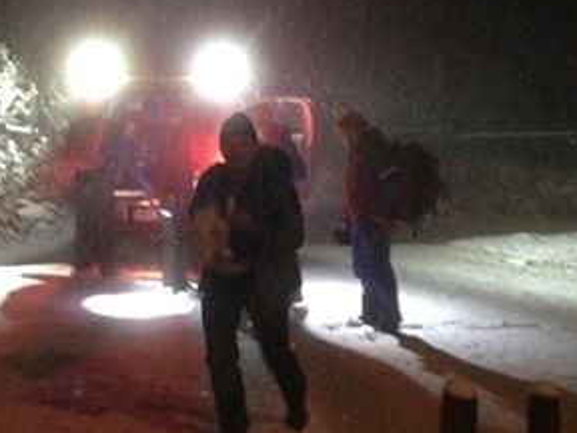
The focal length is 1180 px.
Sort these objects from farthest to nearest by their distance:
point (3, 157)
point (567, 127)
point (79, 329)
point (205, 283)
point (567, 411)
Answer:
point (567, 127)
point (3, 157)
point (79, 329)
point (567, 411)
point (205, 283)

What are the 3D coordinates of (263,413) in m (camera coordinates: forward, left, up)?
(7.54, 0.16, -1.26)

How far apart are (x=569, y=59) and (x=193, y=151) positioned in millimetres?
17983

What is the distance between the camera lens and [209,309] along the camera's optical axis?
6.67m

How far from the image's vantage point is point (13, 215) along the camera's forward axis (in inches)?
675

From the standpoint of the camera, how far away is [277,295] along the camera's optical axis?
673 centimetres

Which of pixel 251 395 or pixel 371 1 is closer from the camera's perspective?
pixel 251 395

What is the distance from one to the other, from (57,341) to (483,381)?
3.22 meters

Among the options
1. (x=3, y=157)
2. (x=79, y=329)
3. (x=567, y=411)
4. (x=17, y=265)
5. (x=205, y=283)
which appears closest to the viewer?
(x=205, y=283)

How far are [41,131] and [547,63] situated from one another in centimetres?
1438

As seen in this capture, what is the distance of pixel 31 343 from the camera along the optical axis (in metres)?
8.98

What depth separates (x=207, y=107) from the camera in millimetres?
12504

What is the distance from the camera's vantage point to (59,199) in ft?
60.4

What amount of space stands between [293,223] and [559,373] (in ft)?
10.9

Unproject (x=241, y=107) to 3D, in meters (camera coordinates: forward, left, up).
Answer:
(12.80, 0.51, 1.18)

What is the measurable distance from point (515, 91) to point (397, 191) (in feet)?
65.3

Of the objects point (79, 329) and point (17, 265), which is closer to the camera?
point (79, 329)

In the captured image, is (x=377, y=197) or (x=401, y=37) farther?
(x=401, y=37)

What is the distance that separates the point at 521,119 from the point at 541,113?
2.29 ft

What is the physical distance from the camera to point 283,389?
23.1ft

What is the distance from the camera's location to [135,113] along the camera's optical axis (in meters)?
12.6

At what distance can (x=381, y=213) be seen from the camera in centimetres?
951

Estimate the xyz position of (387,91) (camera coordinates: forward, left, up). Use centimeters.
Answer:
(2764, -225, 288)
